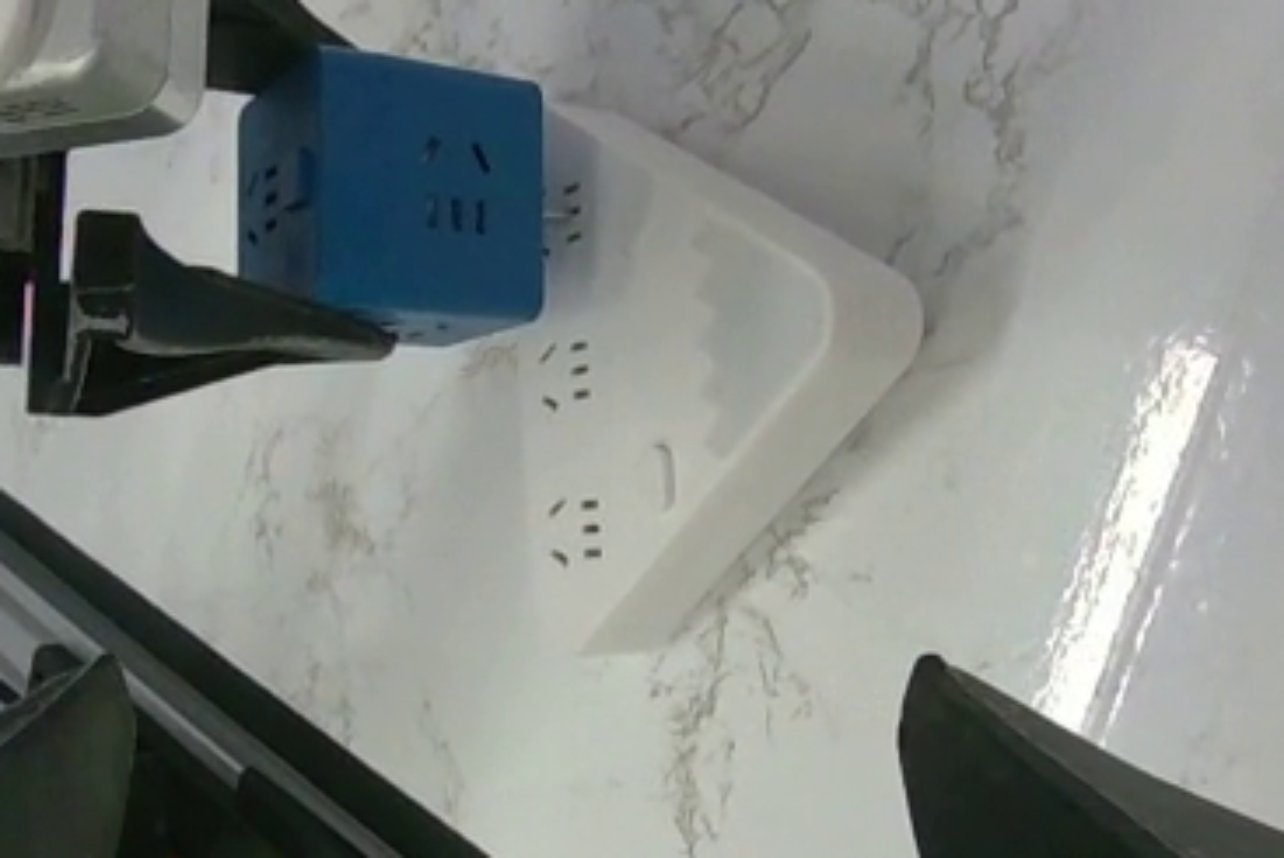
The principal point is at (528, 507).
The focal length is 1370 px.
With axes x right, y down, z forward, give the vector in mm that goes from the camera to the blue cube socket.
(-32, -76, 312)
